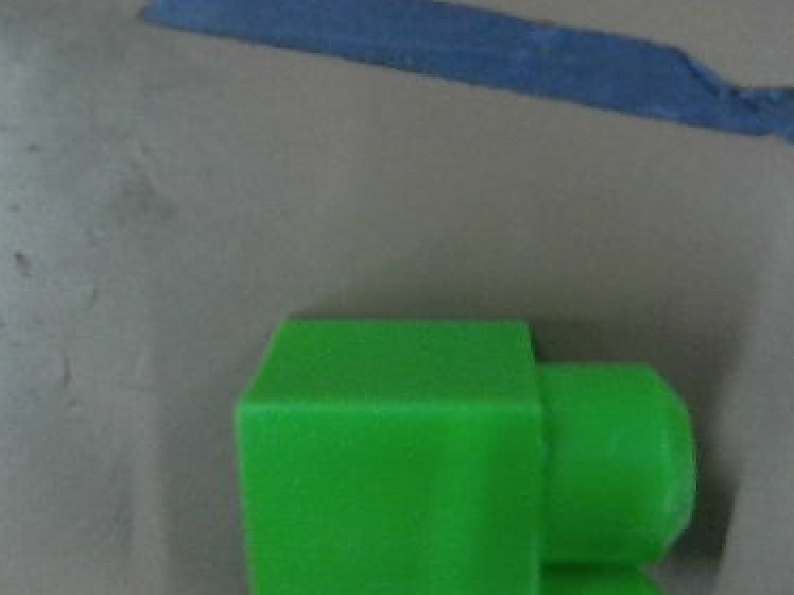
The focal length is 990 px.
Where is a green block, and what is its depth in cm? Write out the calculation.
Location: (432, 474)
Opposite edges: (249, 552), (663, 552)
Size in pixels = 663 - 249 = 414 px
Actual size: about 5.5 cm
Distance from the camera = focal length * actual size / size in pixels = 990 * 5.5 / 414 = 13.2 cm
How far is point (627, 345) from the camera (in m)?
0.15
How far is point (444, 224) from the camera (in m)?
0.14
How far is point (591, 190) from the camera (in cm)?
14.2
